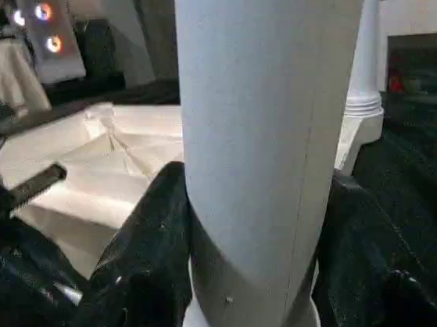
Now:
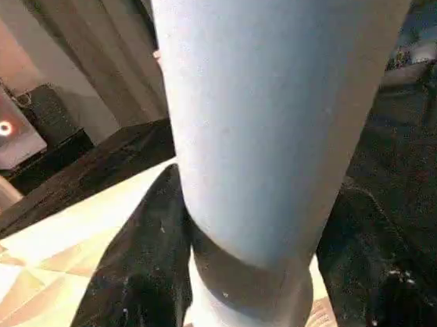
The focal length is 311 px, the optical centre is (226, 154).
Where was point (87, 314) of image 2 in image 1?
on the gripper
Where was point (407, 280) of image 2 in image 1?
on the gripper
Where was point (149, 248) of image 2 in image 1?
on the gripper
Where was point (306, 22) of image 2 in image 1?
out of view
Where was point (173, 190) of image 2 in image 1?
on the gripper
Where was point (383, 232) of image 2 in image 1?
on the gripper
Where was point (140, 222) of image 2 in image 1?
on the gripper
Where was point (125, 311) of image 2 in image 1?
on the gripper
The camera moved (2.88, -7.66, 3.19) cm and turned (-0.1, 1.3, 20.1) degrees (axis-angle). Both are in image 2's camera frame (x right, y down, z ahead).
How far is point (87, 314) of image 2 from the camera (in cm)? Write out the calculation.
In image 1: it moves with the camera, so can't triangulate
Estimated depth ≈ 5.6 cm
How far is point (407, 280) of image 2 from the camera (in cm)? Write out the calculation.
In image 1: it moves with the camera, so can't triangulate
Estimated depth ≈ 6.0 cm
